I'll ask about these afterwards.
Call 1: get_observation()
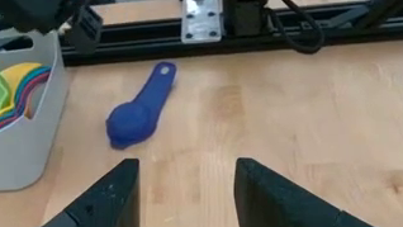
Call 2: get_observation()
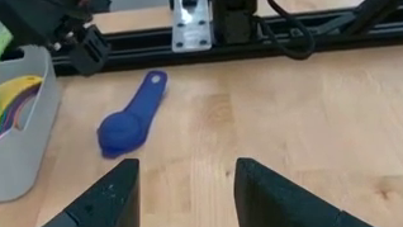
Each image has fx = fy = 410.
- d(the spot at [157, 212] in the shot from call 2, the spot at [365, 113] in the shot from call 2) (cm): 23.3
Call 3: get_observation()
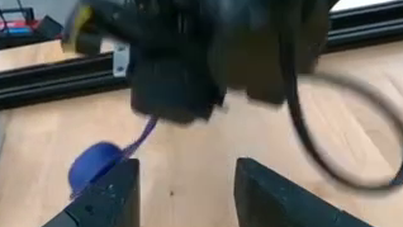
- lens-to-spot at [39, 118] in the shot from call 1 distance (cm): 37.3
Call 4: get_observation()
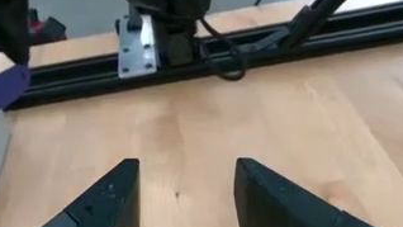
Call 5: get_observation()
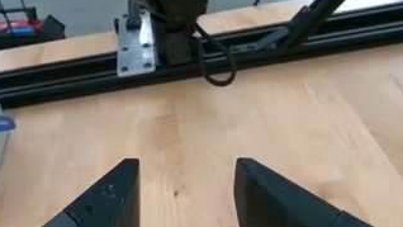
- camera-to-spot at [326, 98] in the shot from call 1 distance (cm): 45.1
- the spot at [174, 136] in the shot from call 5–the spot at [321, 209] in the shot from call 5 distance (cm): 37.7
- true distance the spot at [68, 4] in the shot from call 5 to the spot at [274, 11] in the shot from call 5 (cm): 248.9
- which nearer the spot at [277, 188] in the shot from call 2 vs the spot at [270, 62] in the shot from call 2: spot at [277, 188] in the shot from call 2
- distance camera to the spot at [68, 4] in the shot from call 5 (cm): 282.1
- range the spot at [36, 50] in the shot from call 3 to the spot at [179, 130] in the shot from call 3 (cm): 32.5
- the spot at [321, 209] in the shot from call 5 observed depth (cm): 7.8
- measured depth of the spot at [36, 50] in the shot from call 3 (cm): 63.7
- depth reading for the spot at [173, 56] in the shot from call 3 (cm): 27.6
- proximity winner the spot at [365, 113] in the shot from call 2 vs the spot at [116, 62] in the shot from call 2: spot at [365, 113] in the shot from call 2
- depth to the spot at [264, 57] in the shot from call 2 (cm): 52.9
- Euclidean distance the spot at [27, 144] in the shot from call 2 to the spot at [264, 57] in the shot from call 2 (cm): 30.5
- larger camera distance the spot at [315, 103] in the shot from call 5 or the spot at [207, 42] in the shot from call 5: spot at [207, 42] in the shot from call 5
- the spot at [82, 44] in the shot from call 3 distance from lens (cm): 30.5
